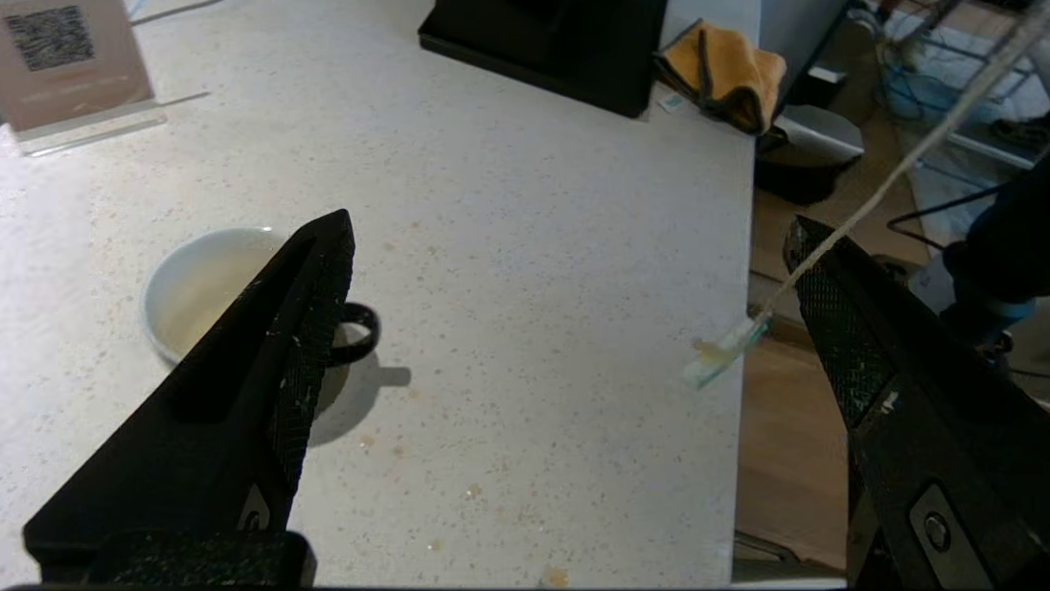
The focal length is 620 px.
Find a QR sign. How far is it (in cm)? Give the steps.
Pixel: (52, 38)
Endpoints: (44, 10), (55, 66)
Apparent size = √((55 − 44)² + (66 − 10)²) = 57 px
True size ≈ 3.7 cm
Distance from the camera = focal length × true size / apparent size = 620 × 3.7 / 57 = 40.2 cm
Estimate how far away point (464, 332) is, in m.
0.45
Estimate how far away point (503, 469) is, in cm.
39.8
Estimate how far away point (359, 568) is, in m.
0.35
